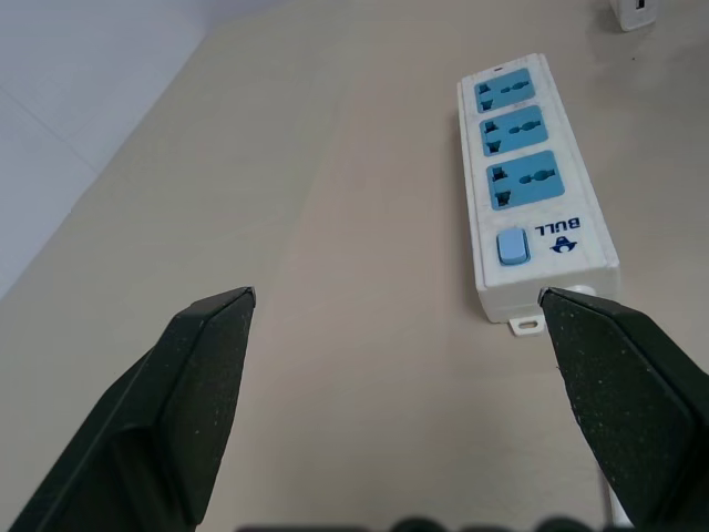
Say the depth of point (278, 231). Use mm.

327 mm.

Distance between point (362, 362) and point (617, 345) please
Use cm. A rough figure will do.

16 cm.

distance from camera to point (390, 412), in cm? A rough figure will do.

21 cm.

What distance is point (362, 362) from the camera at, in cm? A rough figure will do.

23 cm.

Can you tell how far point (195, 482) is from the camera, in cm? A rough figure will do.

7 cm.

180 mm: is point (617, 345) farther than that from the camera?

No.

